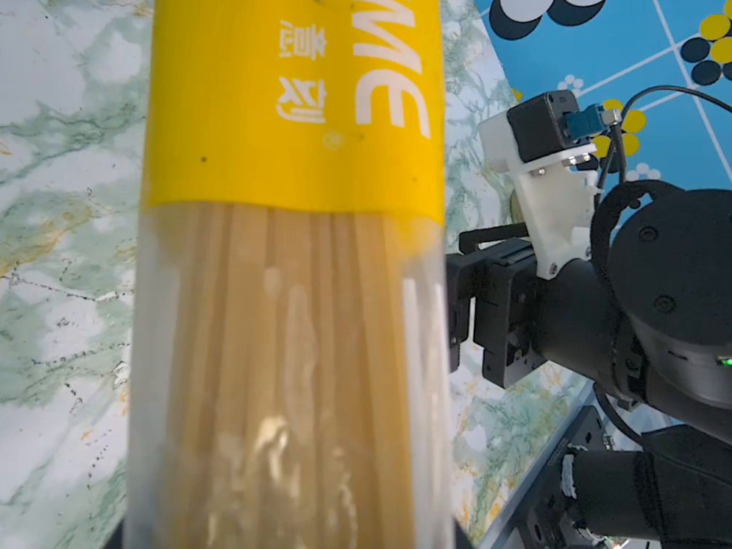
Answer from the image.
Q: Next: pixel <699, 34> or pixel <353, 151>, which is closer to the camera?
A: Between pixel <699, 34> and pixel <353, 151>, the one closer to the camera is pixel <353, 151>.
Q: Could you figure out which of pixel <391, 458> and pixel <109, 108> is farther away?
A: Between pixel <109, 108> and pixel <391, 458>, the one that lies farther from the camera is pixel <109, 108>.
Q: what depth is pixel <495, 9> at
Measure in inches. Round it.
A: The range from the camera to pixel <495, 9> is 29 inches.
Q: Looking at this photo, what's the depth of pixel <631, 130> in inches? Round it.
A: The depth of pixel <631, 130> is 28 inches.
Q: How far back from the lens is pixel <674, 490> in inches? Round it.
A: In this image, the depth of pixel <674, 490> is roughly 17 inches.
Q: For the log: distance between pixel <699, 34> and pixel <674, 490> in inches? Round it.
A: The distance of pixel <699, 34> from pixel <674, 490> is about 20 inches.
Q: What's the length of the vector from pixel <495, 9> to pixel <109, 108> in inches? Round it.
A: A straight line from pixel <495, 9> to pixel <109, 108> would be 26 inches long.
